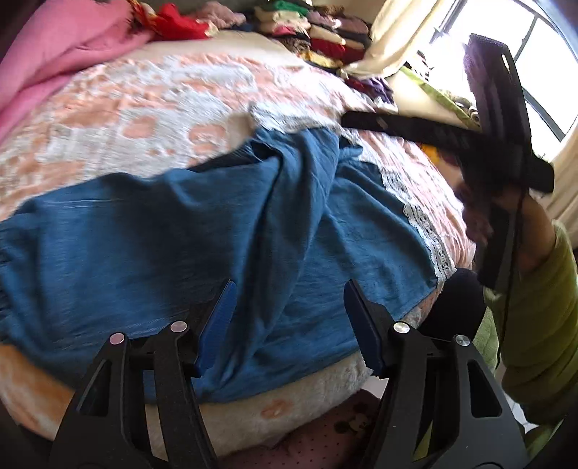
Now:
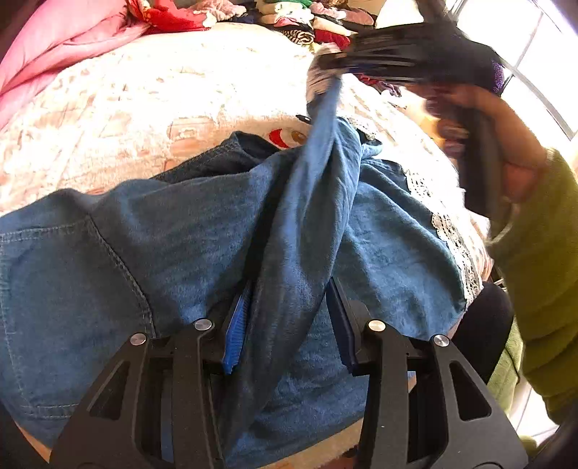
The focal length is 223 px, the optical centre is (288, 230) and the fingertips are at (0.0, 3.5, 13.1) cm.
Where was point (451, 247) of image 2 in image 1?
[421, 232]
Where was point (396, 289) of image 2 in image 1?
[367, 257]
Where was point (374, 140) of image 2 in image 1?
[355, 144]
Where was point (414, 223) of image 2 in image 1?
[385, 210]
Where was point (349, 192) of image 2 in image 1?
[323, 182]
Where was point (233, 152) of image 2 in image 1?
[246, 154]
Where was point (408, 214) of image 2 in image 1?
[380, 203]
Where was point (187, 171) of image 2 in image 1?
[212, 166]
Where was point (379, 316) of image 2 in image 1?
[354, 276]
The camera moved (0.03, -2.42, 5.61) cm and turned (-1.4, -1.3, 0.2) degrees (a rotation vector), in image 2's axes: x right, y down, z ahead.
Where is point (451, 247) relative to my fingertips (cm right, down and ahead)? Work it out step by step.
In image 1: (421, 232)
Lens distortion: too large to triangulate
Depth by eye ≈ 21.1 cm
Right of the camera ≈ 19.2 cm
Down from the camera ≈ 2.0 cm
From the fingertips = (right, down, depth) - fingertips = (19.2, 2.0, 21.1) - (0.0, 3.5, 13.1) = (19.2, -1.5, 8.0) cm
Would closing now pinch that exact spot? no
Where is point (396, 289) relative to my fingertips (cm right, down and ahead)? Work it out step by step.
In image 1: (367, 257)
Lens distortion: too large to triangulate
Depth by eye ≈ 15.8 cm
Right of the camera ≈ 8.6 cm
Down from the camera ≈ 4.7 cm
From the fingertips = (right, down, depth) - fingertips = (8.6, 4.7, 15.8) - (0.0, 3.5, 13.1) = (8.6, 1.2, 2.7) cm
Would closing now pinch that exact spot? no
